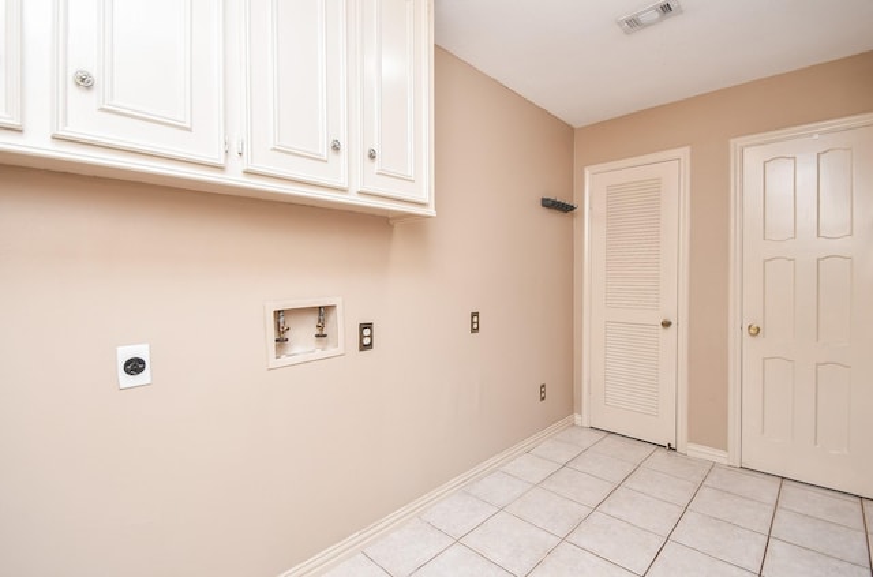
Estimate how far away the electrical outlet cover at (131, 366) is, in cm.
126.9
